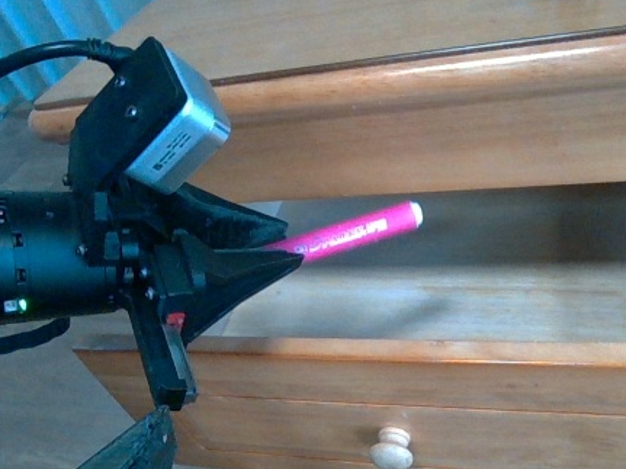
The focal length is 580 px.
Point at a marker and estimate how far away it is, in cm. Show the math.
Location: (352, 230)
Edges: (295, 252), (422, 211)
Apparent span = √((422 − 295)² + (252 − 211)²) = 133 px
Real span ≈ 7.5 cm
Distance from the camera = focal length × real span ÷ apparent span = 580 × 7.5 ÷ 133 = 32.7 cm
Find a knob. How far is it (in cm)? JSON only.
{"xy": [391, 449], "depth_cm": 31.4}
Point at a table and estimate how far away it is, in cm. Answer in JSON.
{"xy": [397, 22], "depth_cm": 33.1}
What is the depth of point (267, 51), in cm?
34.2
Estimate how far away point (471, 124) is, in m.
0.316
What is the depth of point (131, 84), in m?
0.222
